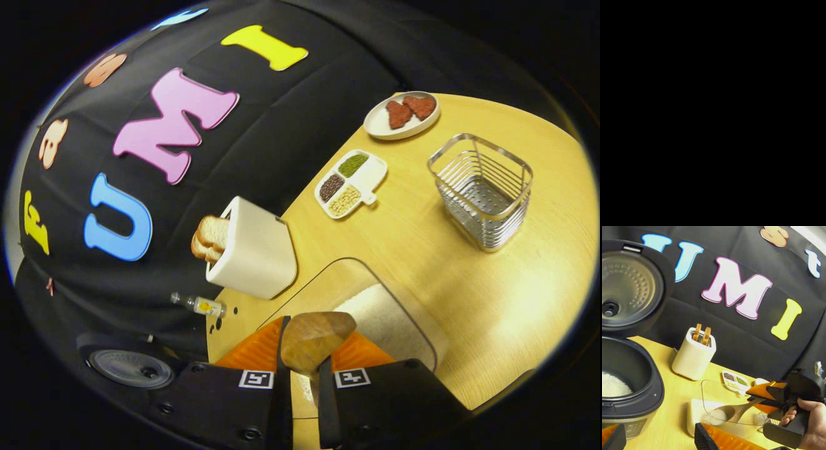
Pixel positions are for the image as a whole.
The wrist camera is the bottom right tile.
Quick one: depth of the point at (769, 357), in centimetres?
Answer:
98.3 centimetres
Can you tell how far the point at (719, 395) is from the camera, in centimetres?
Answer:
55.9 centimetres
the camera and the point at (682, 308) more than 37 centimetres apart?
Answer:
Yes
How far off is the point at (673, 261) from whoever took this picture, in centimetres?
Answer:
70.8 centimetres
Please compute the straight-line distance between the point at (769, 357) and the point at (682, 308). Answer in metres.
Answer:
0.643 metres
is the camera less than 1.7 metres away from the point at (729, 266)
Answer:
Yes
